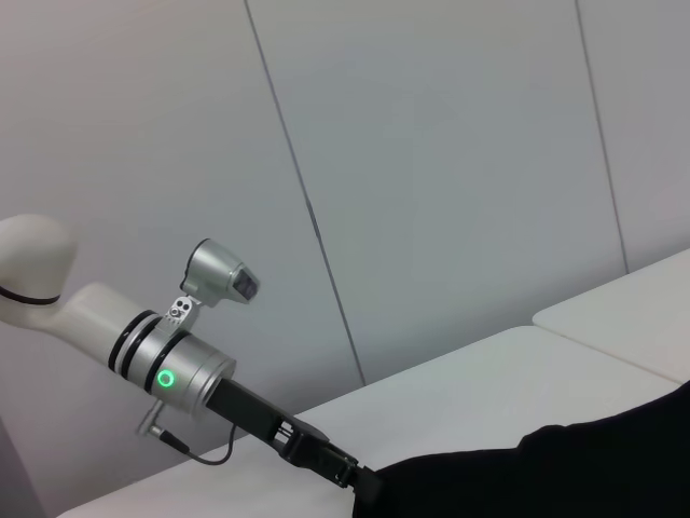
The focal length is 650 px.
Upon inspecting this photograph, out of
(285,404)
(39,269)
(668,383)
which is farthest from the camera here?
(285,404)

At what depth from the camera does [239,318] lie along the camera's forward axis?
2.569ft

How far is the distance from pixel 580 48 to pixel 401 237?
1.064 feet

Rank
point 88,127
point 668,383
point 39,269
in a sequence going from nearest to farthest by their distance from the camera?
point 39,269, point 668,383, point 88,127

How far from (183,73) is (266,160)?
0.128m

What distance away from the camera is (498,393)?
0.665 metres

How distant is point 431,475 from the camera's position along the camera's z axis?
0.524m

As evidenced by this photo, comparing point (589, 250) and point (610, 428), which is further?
point (589, 250)

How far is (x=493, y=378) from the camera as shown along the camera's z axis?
2.295 feet

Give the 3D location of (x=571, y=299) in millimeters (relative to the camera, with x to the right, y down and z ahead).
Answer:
(282, 49, 840)

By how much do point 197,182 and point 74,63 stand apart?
0.172 metres

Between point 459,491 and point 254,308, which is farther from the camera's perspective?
point 254,308

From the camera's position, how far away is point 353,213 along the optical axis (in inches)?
31.22

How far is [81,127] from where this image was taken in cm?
69.8

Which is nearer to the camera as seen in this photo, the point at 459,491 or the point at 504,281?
the point at 459,491

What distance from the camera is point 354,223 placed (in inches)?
31.33

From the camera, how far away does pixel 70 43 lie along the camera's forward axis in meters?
0.681

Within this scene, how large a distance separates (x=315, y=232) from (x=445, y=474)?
0.354m

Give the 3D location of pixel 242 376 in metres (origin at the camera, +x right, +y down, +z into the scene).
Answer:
(-0.133, 0.140, 0.795)

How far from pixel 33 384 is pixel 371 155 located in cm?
46.0

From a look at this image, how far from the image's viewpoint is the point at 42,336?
71.9 cm

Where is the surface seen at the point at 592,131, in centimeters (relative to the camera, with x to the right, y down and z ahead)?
(31.0, -16.7, 84.7)

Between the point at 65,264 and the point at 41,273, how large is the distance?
2.1 centimetres
